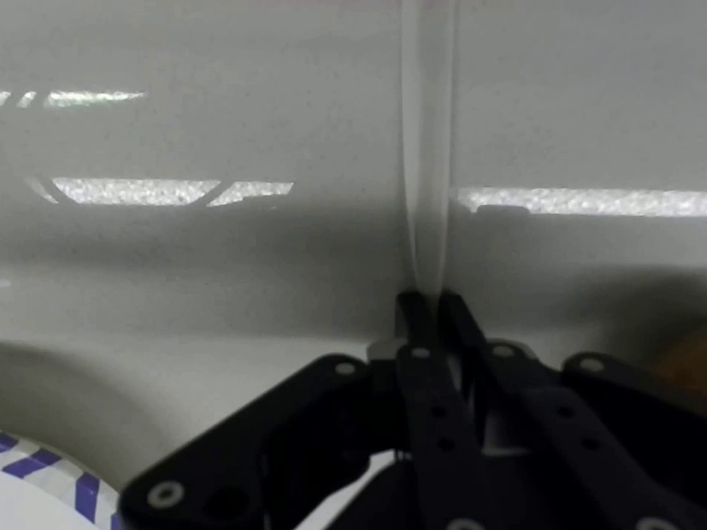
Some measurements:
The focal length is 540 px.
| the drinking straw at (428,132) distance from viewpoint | 15.3 centimetres |
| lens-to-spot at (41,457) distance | 14.5 centimetres |
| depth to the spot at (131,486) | 8.6 centimetres |
